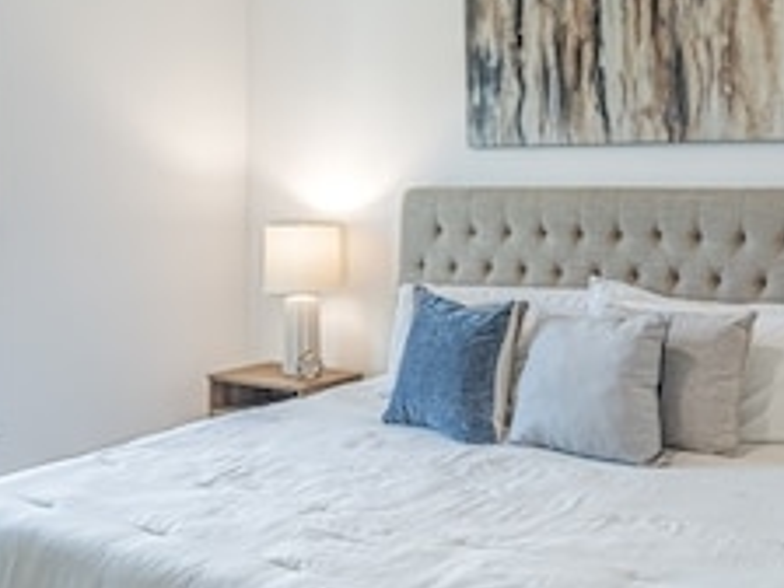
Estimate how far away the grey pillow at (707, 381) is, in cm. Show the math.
Edge pixels: (710, 310), (699, 453)
Physical size: about 39.5 cm
Size in the image = sqrt((710 - 699)^2 + (453 - 310)^2) = 143 px
Focal length: about 1040 px
Distance = focal length * physical size / size in the image = 1040 * 39.5 / 143 = 287.3 cm
